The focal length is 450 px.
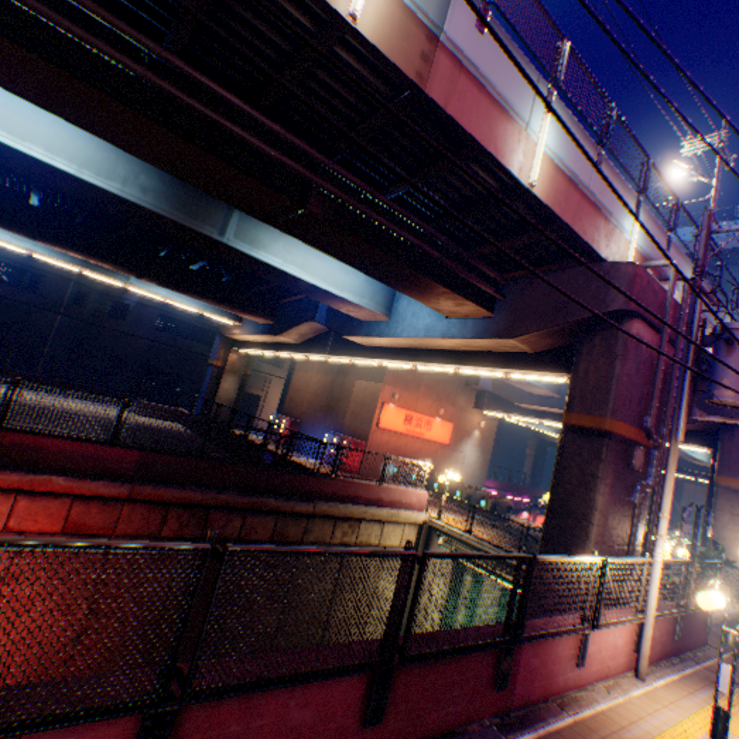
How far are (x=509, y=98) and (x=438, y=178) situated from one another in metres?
2.32

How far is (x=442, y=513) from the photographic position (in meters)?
21.6

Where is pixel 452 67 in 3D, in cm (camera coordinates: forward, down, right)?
(813, -568, 158)

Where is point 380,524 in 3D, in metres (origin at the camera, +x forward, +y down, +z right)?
(18.71, 6.27, 0.52)

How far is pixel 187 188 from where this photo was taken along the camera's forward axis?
1395 centimetres

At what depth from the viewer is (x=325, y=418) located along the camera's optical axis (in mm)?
32710

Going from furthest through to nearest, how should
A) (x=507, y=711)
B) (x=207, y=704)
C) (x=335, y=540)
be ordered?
(x=335, y=540), (x=507, y=711), (x=207, y=704)

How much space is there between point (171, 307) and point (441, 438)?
2912 cm

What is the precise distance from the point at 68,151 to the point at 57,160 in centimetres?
37

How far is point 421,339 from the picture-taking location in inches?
682

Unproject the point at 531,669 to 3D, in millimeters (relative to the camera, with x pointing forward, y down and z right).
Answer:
(6911, 4500, 2474)

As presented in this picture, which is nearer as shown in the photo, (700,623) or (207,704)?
(207,704)

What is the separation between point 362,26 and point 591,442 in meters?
10.6

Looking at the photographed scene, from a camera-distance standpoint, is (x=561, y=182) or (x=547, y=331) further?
(x=547, y=331)

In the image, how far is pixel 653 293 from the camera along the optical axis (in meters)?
12.0

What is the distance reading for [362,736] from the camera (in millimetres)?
5015

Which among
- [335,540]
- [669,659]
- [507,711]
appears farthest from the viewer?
[335,540]

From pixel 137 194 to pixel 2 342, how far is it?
3289cm

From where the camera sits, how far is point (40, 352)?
3877cm

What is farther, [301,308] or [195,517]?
[301,308]

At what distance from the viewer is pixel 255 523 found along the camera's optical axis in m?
15.5

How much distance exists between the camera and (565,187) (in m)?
10.6

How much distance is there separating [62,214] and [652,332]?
24716 millimetres
